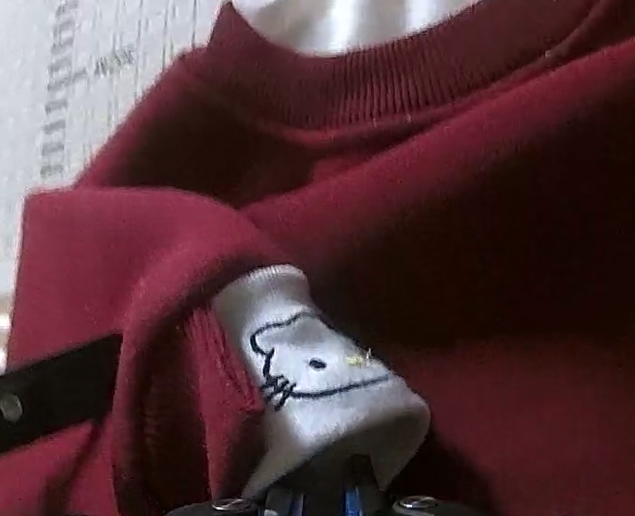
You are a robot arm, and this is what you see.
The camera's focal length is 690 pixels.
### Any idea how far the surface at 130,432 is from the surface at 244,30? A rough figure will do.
5 inches.

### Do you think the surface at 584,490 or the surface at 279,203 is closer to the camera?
The surface at 584,490.

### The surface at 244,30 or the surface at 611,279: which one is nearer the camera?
The surface at 611,279.

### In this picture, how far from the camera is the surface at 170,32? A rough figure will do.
11 inches.

